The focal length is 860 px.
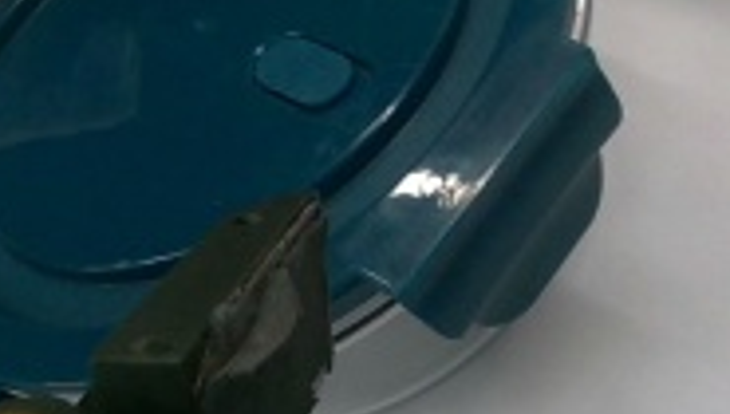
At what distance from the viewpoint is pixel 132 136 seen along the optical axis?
17.2 centimetres

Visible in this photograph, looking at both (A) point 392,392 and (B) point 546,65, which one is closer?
(B) point 546,65

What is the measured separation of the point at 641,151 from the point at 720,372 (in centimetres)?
5.9

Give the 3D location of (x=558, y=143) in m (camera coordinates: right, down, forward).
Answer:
(0.030, -0.010, 0.132)

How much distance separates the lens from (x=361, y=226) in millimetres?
129

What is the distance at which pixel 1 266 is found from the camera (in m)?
0.171

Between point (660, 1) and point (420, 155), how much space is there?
0.118m

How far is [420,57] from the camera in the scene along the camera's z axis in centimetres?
14.7

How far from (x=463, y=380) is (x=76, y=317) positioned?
81 mm

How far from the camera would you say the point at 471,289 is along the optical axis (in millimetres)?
130

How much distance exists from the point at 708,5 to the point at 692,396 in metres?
0.106

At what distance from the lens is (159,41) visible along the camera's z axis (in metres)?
0.185

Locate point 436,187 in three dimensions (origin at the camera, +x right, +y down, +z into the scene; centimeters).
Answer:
(1.1, -0.3, 13.2)

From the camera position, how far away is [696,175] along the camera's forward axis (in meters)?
0.188

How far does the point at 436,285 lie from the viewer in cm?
12.6

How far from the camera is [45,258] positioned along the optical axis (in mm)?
163

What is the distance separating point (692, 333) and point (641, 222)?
0.099 feet

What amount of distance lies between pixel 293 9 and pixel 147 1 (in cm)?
4.0

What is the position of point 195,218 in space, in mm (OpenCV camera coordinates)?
(-26, 2, 143)

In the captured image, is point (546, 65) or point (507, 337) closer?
point (546, 65)
